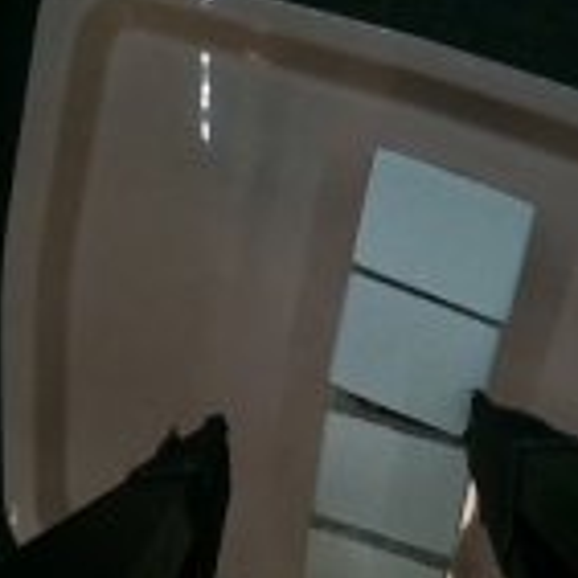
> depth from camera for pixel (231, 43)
About 17.1cm.
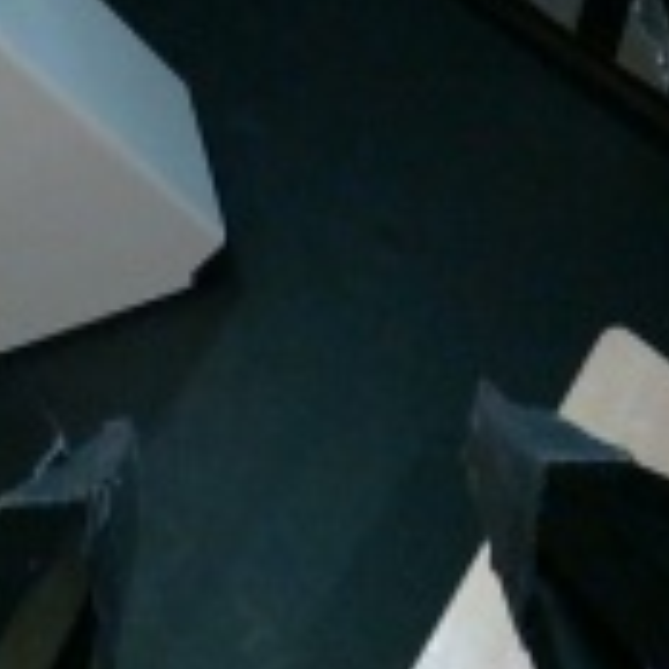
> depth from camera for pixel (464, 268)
About 37.0cm.
